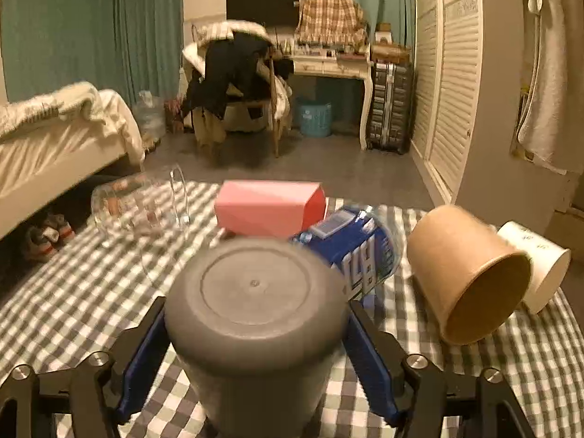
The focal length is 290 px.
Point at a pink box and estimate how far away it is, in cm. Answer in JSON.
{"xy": [280, 209], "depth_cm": 24.0}
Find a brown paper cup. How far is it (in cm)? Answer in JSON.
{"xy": [472, 277], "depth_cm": 13.6}
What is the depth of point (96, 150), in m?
1.19
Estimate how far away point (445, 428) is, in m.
0.12
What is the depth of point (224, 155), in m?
2.00
